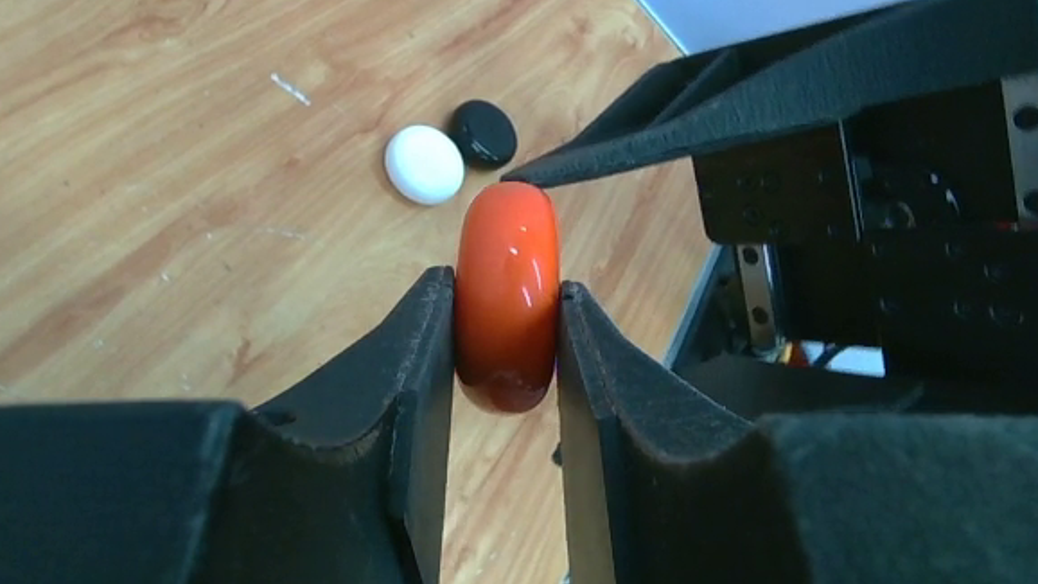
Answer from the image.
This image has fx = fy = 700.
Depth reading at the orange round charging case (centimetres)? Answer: roughly 12.9 cm
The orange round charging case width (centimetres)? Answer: roughly 2.0 cm
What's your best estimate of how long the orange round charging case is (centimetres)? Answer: roughly 4.6 cm
